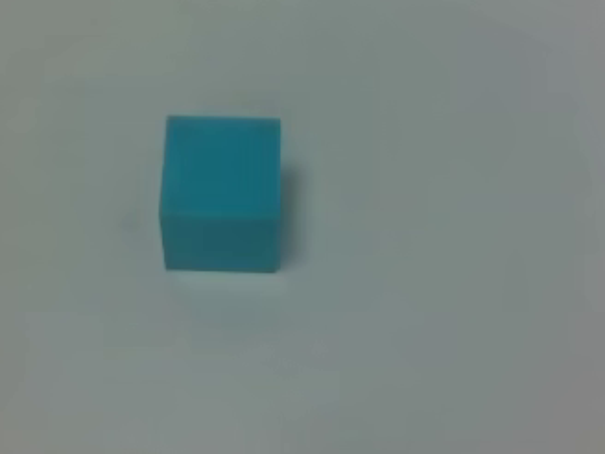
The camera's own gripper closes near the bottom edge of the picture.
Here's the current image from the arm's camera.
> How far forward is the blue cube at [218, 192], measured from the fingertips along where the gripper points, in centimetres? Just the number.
24
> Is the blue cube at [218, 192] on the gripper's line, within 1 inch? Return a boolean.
false
